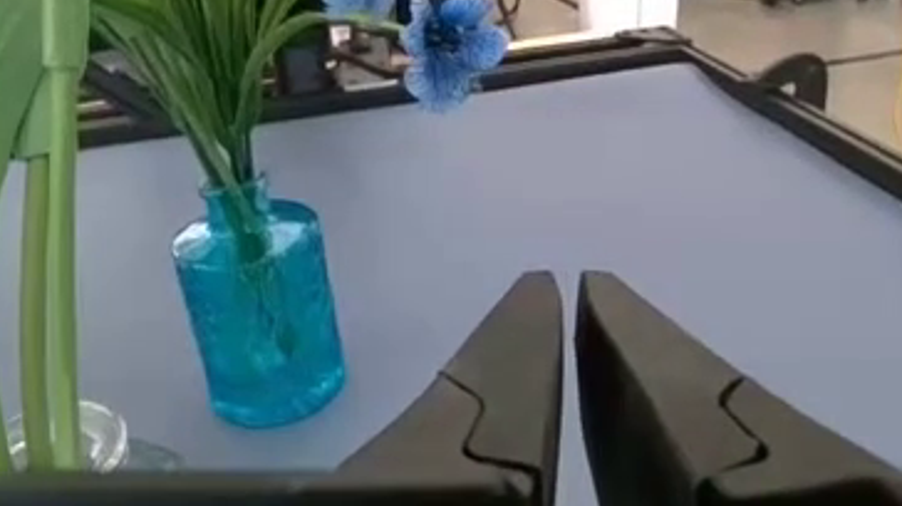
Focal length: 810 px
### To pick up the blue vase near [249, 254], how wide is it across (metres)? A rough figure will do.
0.06 m

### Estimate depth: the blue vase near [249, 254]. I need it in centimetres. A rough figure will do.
33 cm

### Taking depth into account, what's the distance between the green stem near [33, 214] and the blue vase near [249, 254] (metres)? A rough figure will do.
0.17 m

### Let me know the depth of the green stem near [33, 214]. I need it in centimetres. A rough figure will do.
16 cm

